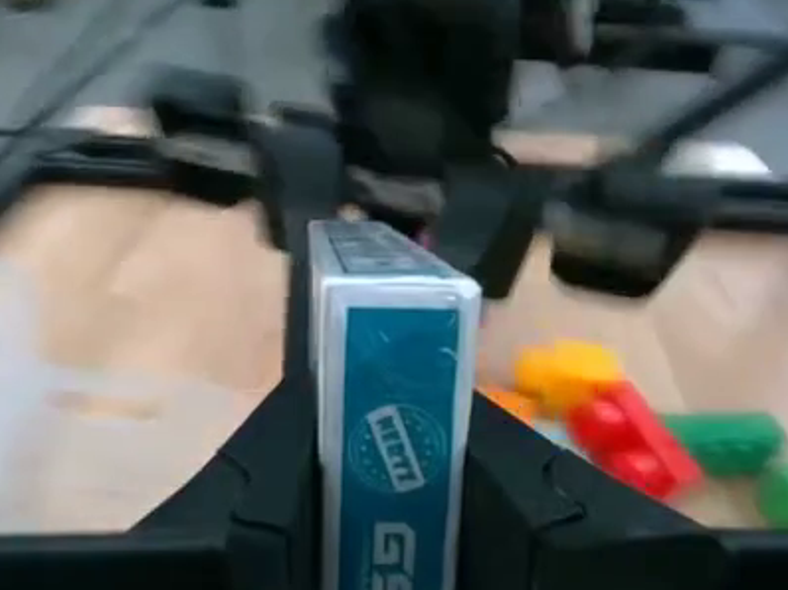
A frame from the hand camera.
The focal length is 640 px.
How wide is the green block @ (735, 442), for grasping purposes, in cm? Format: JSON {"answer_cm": 3.4}
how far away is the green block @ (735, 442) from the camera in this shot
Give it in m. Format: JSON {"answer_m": 0.339}
